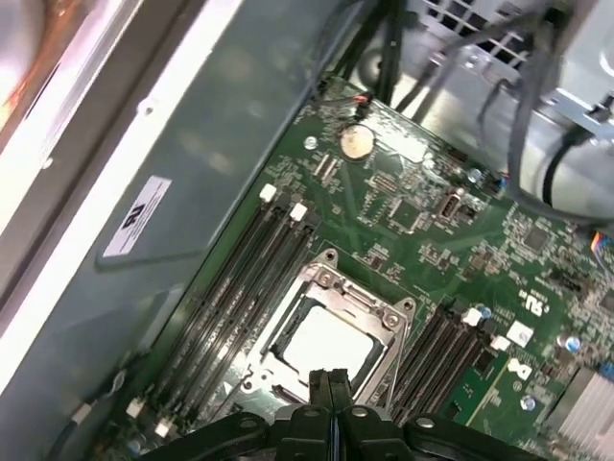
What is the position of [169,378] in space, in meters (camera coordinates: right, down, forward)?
(-0.083, 0.089, 0.232)

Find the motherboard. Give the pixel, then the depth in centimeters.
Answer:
(422,241), 23.0 centimeters

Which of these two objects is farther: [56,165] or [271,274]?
[271,274]

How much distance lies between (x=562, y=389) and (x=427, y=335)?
89 mm

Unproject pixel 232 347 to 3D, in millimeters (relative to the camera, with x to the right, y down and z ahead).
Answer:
(-44, 69, 232)

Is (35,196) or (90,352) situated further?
(90,352)

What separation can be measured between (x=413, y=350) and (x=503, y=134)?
0.146 meters

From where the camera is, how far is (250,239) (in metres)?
0.231

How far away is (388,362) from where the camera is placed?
0.227m

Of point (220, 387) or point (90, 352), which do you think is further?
point (220, 387)

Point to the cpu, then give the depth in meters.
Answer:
[332, 341], 0.223 meters

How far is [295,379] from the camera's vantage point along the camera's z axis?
225mm

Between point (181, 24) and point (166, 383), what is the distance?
0.211 meters

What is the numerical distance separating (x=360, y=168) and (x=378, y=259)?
2.22 inches

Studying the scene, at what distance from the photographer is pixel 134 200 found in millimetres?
115

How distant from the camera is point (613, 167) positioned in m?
0.239

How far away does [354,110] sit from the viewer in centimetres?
23.1

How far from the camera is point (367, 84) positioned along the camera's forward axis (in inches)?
9.67

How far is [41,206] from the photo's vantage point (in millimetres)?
83
